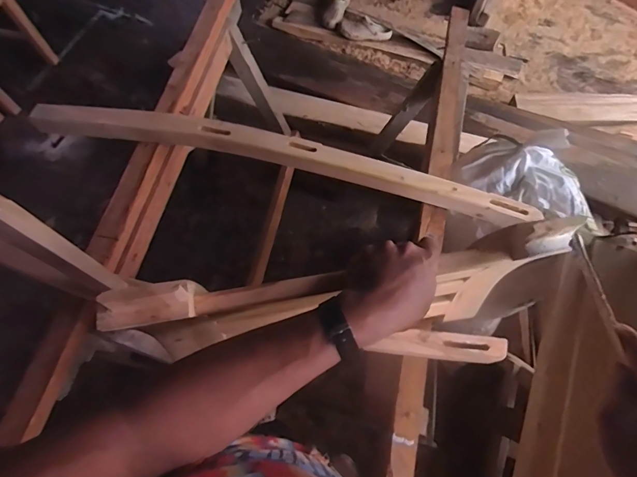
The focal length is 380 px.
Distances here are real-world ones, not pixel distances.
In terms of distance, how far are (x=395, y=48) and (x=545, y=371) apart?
1.899m

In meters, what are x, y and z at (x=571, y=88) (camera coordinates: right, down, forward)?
(1.345, -0.800, 2.007)

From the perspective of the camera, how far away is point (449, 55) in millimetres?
1011

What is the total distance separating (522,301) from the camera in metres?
0.954

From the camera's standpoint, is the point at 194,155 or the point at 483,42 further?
the point at 483,42

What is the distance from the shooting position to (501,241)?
1.478 feet

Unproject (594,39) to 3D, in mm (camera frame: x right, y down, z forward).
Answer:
(1559, -1126, 2135)

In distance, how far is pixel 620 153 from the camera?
61.25 inches

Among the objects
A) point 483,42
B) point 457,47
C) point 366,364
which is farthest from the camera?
point 483,42

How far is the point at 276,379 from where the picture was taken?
35.2cm

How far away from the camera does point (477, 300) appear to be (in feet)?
2.043

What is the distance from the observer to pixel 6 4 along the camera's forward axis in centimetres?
197.4

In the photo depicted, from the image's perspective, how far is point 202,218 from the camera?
5.563 ft

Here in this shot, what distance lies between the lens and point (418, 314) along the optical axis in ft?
1.266

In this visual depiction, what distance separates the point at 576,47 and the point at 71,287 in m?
2.663

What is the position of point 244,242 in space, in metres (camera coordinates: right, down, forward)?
(-0.330, 0.020, 1.691)

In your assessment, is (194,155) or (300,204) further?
(194,155)

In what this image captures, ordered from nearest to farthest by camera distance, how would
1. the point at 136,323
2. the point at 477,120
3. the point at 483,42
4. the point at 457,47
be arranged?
the point at 136,323
the point at 457,47
the point at 477,120
the point at 483,42

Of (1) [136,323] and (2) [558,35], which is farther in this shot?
(2) [558,35]

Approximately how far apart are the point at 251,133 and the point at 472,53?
166.0cm

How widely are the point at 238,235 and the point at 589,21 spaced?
2.368m

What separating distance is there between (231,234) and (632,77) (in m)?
2.275

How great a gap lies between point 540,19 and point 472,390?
2160mm
